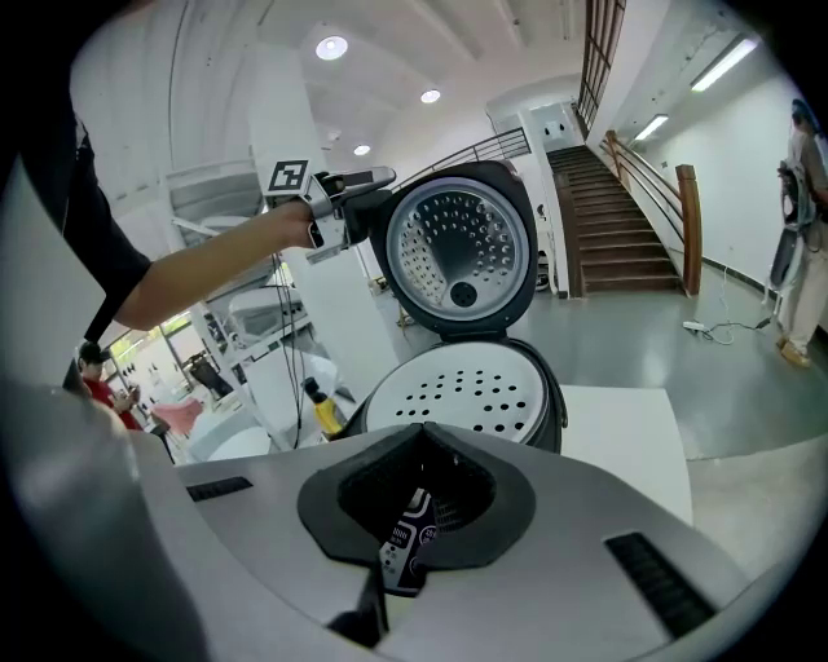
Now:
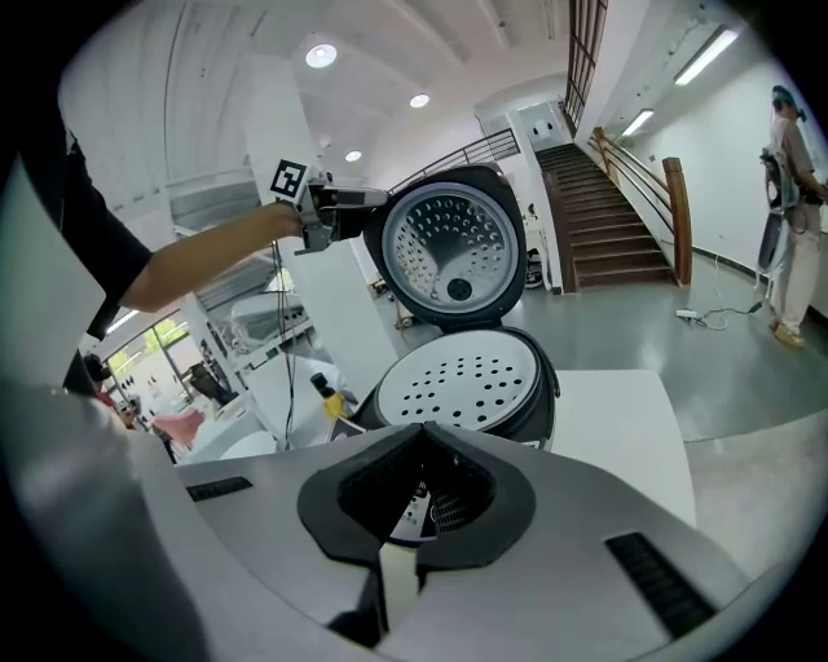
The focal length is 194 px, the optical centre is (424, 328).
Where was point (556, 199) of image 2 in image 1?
[567, 201]
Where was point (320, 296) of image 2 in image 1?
[320, 292]
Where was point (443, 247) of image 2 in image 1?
[449, 247]
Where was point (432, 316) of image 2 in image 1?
[433, 321]
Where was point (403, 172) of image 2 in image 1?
[411, 168]
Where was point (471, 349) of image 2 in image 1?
[472, 362]
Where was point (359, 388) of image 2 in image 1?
[356, 389]
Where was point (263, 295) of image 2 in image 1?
[262, 289]
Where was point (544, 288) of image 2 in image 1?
[549, 292]
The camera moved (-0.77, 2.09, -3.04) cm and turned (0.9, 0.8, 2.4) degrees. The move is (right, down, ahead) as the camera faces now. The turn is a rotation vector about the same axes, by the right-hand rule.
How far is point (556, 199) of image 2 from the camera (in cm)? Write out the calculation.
In image 1: (567, 201)
Lens distortion: too large to triangulate
Depth by eye ≈ 148.9 cm
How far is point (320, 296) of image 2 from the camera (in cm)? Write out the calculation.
In image 1: (320, 292)
Lens distortion: small
Without the rotation = (320, 292) rotated by (-0.9, -0.8, -2.4) degrees = (315, 299)
Disparity in x = 315 − 320 = -5 px, too small to triangulate
Depth by eye ≈ 76.9 cm
